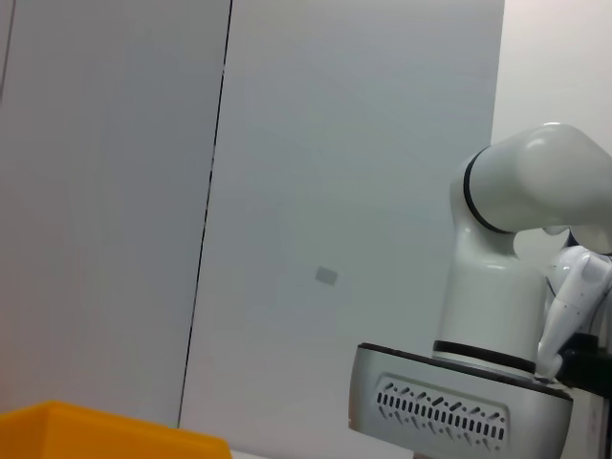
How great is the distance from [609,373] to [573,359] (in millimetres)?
115

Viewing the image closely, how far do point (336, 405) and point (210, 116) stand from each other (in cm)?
45.9

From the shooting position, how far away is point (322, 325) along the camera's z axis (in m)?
0.832

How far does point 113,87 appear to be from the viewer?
25.41 inches

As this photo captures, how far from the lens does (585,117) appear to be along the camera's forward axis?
2594mm

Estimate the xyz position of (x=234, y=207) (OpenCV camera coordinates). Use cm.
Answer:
(-9.8, -3.8, 87.2)

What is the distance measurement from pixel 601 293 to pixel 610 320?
184 millimetres

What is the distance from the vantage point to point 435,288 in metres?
0.802

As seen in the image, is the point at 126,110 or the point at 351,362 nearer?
the point at 126,110

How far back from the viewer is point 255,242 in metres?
0.861

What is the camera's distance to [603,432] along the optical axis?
1882 millimetres

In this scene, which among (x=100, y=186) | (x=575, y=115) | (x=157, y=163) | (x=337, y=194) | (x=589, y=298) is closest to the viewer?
(x=100, y=186)

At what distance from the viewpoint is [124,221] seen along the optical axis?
0.687m

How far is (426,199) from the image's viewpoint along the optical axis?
81.2 cm

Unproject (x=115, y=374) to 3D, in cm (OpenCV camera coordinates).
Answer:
(-22.0, 17.0, 70.0)

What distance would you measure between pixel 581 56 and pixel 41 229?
8.659ft

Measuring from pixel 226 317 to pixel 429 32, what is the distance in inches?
19.84

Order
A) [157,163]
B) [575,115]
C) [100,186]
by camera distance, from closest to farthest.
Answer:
[100,186] < [157,163] < [575,115]

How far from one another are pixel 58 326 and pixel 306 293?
0.352 meters

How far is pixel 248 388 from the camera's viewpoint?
0.850 metres

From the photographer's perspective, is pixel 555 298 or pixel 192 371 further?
pixel 555 298

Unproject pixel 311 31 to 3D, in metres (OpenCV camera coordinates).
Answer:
(0.017, -0.297, 0.863)
